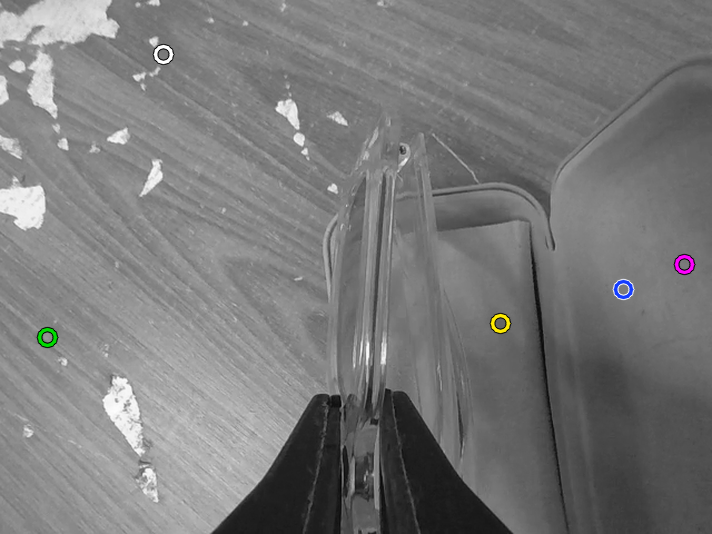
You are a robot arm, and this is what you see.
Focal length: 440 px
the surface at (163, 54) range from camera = 174 millimetres
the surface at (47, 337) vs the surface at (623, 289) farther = the surface at (47, 337)
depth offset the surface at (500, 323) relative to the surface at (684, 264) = 53 millimetres
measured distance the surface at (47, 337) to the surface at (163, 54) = 120 millimetres
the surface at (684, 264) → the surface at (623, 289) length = 21 millimetres
